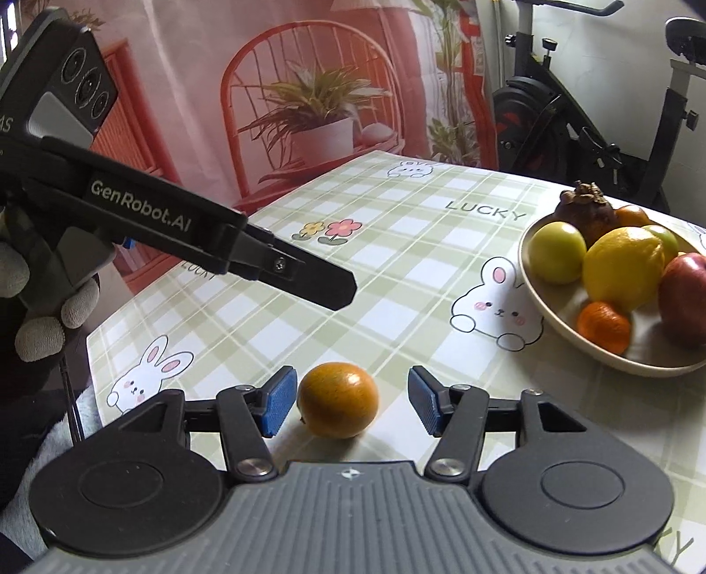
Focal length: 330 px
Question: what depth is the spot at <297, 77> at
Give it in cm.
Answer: 57.3 centimeters

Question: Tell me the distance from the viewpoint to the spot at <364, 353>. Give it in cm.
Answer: 22.3 centimeters

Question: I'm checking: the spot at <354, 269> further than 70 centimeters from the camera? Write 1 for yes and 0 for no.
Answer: 0

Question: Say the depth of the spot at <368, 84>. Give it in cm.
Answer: 63.9 centimeters

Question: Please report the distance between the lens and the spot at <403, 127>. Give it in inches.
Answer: 29.1 inches

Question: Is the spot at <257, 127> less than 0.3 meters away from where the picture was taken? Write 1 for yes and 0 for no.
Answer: 0

